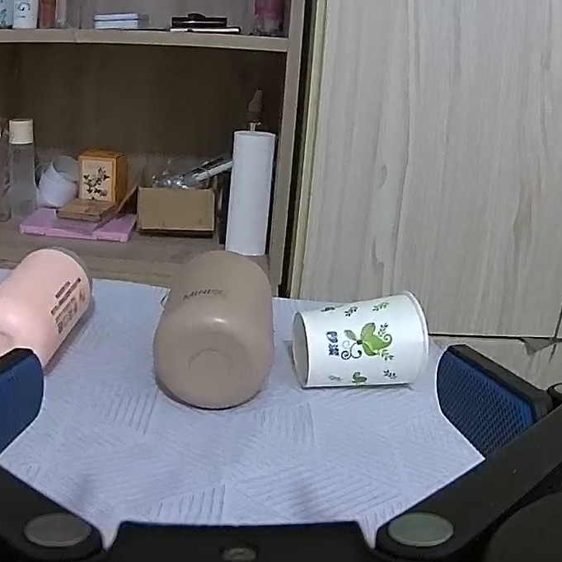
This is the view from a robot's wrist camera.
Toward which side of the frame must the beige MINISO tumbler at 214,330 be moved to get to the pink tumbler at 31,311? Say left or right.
left

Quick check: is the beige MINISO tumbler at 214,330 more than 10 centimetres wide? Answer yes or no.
No.

